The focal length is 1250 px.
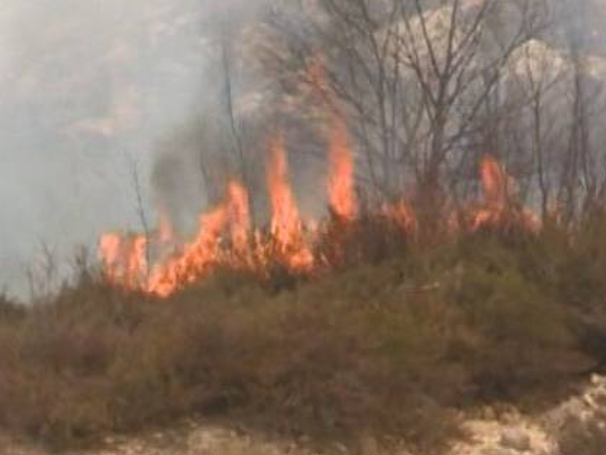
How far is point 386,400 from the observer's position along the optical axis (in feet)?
35.1

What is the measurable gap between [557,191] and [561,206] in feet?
10.4

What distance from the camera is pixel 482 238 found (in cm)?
1520

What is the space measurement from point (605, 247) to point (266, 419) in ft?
17.8

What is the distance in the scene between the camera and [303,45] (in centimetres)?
2678

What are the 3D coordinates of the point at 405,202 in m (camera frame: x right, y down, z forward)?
(1.31, -0.33, 16.05)

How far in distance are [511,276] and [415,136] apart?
39.0 feet

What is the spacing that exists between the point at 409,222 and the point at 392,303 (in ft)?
10.6

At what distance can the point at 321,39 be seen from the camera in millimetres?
26695

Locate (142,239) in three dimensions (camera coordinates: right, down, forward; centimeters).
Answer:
(-301, 23, 2356)

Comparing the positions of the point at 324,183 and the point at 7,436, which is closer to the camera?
the point at 7,436

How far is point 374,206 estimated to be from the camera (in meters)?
16.2

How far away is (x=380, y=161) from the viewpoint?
26.0 m

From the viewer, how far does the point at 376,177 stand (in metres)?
24.7

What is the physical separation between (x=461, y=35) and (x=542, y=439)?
55.9 ft

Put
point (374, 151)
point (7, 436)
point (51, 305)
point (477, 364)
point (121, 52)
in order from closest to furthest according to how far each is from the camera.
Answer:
point (7, 436) → point (477, 364) → point (51, 305) → point (374, 151) → point (121, 52)

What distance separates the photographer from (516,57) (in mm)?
29860

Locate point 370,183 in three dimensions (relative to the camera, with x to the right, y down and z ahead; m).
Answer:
(1.22, -0.80, 22.56)

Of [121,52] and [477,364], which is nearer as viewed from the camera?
[477,364]

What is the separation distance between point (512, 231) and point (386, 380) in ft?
17.4

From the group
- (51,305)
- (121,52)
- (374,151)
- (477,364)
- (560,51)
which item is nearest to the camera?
(477,364)

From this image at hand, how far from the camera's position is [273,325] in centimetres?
1108

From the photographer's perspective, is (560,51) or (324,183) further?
(560,51)
